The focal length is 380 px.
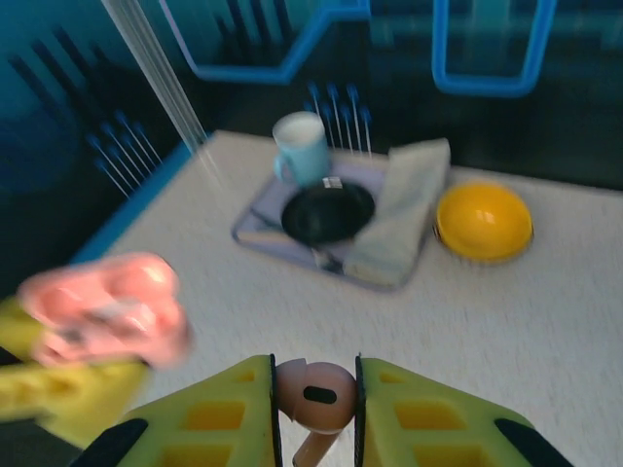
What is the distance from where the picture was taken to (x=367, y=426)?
6.6 centimetres

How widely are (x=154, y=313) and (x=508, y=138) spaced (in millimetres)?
569

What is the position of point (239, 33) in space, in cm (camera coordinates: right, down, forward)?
(-12.3, -34.3, 63.6)

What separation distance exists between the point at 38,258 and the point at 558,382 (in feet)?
2.62

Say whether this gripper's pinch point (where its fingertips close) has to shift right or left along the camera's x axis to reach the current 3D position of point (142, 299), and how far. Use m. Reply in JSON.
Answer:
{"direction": "left", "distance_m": 0.076}

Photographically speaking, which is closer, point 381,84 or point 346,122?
point 381,84

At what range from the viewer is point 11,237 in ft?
2.02

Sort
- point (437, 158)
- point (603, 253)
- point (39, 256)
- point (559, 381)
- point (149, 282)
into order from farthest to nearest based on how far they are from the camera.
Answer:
point (39, 256) > point (437, 158) > point (603, 253) > point (559, 381) > point (149, 282)

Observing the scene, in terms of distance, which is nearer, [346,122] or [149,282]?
[149,282]

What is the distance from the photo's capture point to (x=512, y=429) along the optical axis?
5.9 centimetres

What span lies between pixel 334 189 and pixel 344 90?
16.4 centimetres

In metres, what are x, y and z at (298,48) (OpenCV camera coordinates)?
(-0.023, -0.304, 0.608)

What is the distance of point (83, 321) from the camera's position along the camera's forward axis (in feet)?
0.51

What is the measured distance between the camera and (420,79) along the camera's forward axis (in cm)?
55.7

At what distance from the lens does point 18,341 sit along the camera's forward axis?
16.4 centimetres

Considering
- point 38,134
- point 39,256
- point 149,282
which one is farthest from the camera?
point 39,256

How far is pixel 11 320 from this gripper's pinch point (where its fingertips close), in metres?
0.15

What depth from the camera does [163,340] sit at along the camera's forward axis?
0.525 feet

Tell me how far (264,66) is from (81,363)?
62.2cm

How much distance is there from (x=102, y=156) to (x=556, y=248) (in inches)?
30.74

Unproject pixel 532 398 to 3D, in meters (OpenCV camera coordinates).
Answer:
(0.236, 0.173, 0.405)

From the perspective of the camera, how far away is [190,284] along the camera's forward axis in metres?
0.60

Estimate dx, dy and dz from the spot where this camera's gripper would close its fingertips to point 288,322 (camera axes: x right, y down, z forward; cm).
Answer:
(-3.5, 8.3, 43.2)

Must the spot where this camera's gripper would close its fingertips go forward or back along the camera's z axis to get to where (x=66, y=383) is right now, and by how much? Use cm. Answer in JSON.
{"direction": "forward", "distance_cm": 5.5}

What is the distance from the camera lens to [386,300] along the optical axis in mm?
515

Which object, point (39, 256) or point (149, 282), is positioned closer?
point (149, 282)

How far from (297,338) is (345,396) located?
0.44 m
